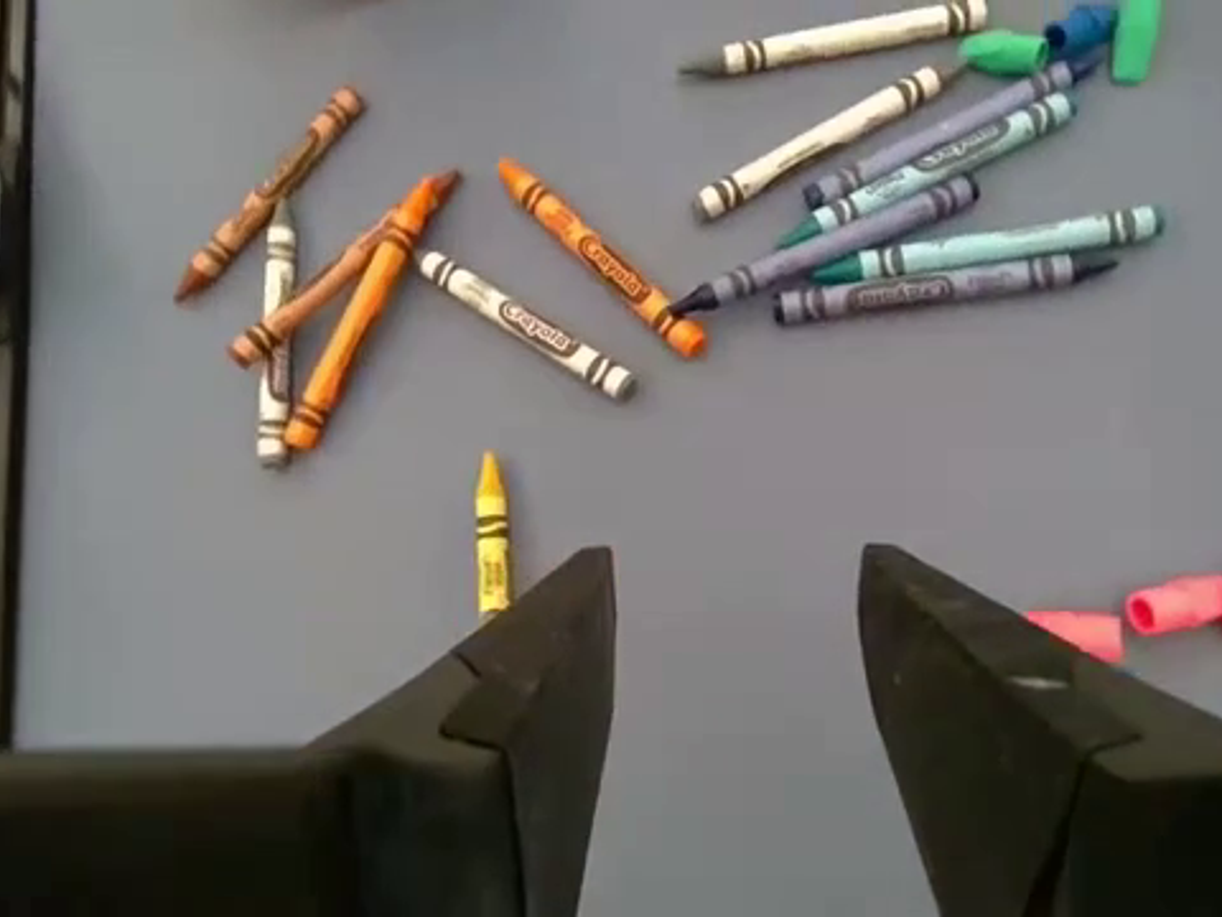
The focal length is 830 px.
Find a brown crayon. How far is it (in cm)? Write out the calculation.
Location: (347, 105)
Opposite edges: (176, 301), (356, 93)
Size in the image = √((356 − 176)² + (301 − 93)²) = 275 px
Physical size ≈ 9.2 cm
Depth = focal length × physical size / size in the image = 830 × 9.2 / 275 = 27.8 cm
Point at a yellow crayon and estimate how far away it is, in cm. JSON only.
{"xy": [490, 492], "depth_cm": 23.2}
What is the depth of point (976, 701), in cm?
7.4
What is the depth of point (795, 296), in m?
0.227
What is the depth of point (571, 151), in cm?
26.1
